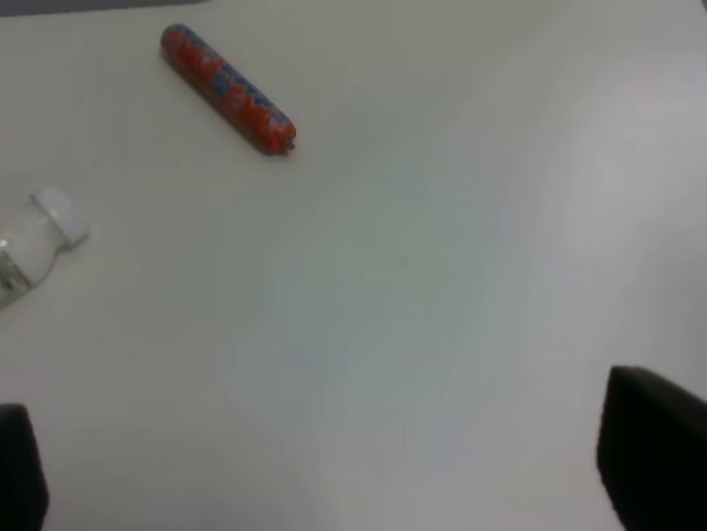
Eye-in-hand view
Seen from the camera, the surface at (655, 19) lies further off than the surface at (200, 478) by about 20.6 cm.
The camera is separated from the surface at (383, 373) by 40.4 cm.
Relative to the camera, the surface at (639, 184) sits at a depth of 47.8 cm.
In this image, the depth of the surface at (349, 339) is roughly 41.7 cm.
